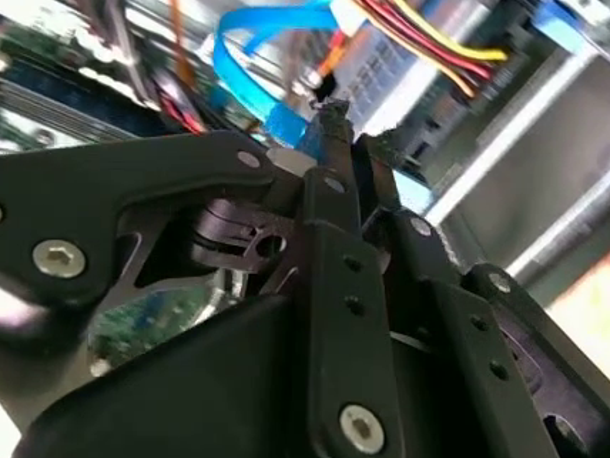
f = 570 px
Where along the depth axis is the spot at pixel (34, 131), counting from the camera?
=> 12.6 inches
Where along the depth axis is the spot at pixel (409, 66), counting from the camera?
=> 7.9 inches
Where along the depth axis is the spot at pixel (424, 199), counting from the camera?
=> 8.3 inches
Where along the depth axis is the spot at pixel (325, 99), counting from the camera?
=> 10.1 inches
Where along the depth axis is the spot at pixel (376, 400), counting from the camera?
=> 2.7 inches
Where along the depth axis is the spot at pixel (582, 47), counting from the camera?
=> 7.2 inches
